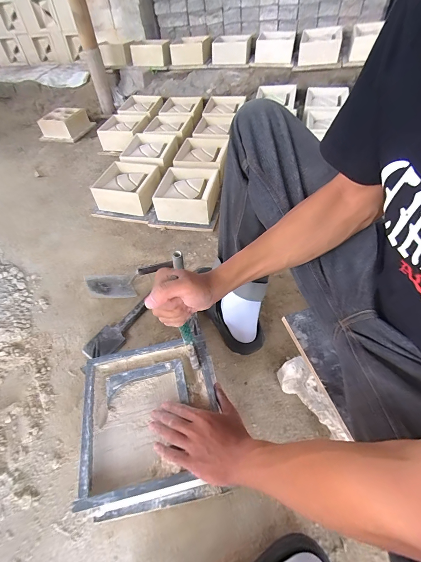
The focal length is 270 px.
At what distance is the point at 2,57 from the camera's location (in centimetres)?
185.7

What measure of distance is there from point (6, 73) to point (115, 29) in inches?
34.54

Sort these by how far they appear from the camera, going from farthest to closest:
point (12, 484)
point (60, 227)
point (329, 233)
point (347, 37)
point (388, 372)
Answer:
1. point (347, 37)
2. point (60, 227)
3. point (12, 484)
4. point (329, 233)
5. point (388, 372)

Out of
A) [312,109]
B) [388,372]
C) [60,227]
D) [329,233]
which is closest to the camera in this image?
[388,372]

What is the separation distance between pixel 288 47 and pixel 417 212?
1881mm

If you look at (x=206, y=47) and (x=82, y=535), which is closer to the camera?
(x=82, y=535)

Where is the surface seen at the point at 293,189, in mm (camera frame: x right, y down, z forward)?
(137, -154, 450)

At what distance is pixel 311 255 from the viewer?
0.395 m

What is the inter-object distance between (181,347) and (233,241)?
9.56 inches

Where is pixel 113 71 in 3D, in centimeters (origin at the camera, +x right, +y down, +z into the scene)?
(-64.2, -138.4, 165.9)

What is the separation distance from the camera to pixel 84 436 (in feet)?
1.460

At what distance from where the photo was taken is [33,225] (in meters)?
1.008

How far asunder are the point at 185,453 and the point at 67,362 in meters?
0.425

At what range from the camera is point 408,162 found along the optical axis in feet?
0.812

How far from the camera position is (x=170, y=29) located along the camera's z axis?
174.4cm

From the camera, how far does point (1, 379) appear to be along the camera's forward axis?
26.37 inches

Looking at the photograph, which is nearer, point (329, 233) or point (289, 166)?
point (329, 233)

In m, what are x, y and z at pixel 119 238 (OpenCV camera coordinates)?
(-0.339, -0.159, 0.968)

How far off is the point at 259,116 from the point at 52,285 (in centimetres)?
77.6

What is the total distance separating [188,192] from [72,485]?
0.860 meters

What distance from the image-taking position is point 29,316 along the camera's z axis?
775mm

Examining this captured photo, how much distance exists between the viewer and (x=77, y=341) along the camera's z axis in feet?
2.354

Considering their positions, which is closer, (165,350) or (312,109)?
(165,350)
